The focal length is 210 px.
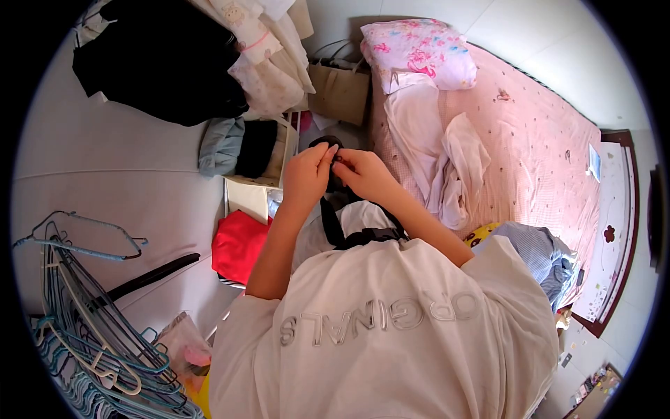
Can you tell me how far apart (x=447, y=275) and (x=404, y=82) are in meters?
0.65

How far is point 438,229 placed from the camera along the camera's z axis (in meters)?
0.30

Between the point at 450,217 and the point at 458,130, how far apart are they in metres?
0.31

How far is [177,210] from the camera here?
2.331ft

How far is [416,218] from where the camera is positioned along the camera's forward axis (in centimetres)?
29.2

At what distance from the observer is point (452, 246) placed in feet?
0.97

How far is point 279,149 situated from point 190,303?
756 millimetres

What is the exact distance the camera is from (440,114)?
26.31 inches

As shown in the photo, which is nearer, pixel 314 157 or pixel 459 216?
pixel 314 157

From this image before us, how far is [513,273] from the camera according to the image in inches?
7.34

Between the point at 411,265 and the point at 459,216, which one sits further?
the point at 459,216

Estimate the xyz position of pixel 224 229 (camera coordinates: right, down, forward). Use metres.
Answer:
(-0.522, 0.049, 0.893)

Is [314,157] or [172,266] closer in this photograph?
[314,157]

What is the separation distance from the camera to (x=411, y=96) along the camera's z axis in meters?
0.65

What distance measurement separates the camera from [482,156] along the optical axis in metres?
0.59

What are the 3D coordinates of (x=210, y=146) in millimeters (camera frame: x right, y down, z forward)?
(-520, -299, 736)

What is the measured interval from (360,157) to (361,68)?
0.92 meters

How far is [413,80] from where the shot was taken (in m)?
0.57

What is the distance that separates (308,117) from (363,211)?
965 mm

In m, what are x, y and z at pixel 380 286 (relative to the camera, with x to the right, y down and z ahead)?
(0.043, 0.067, 0.200)

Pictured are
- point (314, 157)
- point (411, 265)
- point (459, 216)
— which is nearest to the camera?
point (411, 265)

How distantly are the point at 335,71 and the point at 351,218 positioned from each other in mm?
875

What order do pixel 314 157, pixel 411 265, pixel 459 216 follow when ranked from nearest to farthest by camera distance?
pixel 411 265 → pixel 314 157 → pixel 459 216
